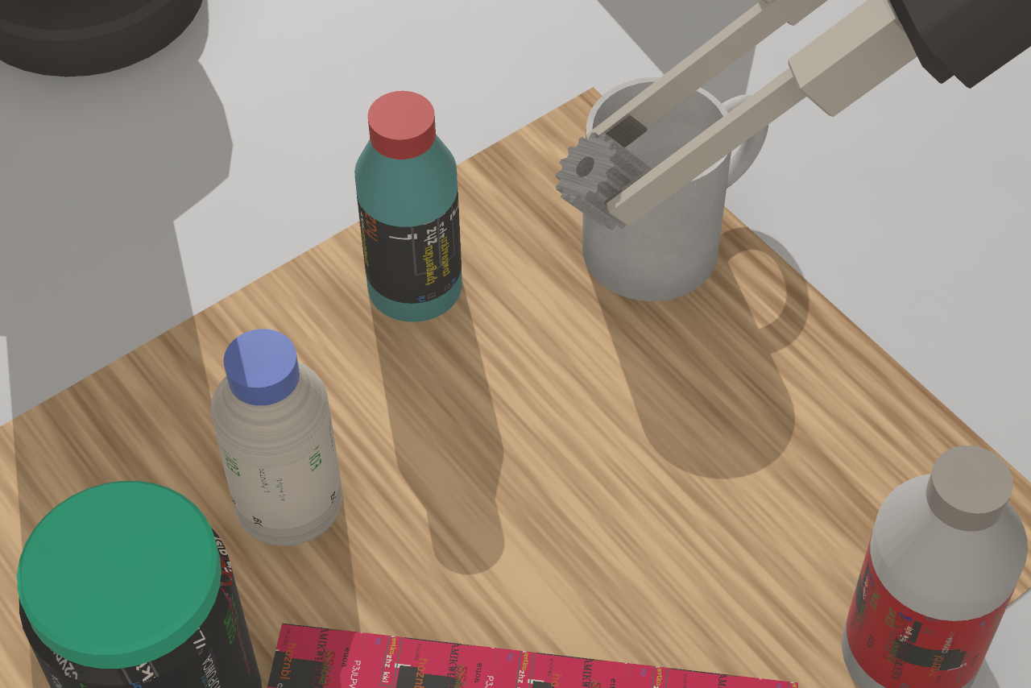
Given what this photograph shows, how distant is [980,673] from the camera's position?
2.605 feet

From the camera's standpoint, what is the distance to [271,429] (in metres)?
0.767

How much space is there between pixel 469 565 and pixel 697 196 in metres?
0.201

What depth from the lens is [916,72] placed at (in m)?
1.008

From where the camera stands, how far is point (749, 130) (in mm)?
635

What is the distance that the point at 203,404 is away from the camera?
2.884 feet

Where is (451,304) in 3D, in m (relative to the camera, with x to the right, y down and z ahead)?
(-0.032, -0.020, 0.911)

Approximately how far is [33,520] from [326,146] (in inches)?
10.24

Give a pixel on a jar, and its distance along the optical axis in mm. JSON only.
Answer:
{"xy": [133, 594], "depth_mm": 677}

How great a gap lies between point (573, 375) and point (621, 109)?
0.239m

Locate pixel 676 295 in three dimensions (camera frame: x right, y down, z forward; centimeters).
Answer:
(8.0, -2.4, 91.4)

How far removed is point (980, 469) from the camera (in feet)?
2.264

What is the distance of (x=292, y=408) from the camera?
0.767m

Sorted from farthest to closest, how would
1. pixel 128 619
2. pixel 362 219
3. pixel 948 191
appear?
pixel 948 191, pixel 362 219, pixel 128 619

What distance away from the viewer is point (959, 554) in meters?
0.696

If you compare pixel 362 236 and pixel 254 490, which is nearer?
pixel 254 490

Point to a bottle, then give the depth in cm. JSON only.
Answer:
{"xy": [276, 441], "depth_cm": 76.9}

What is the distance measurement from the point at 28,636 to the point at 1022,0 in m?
0.419
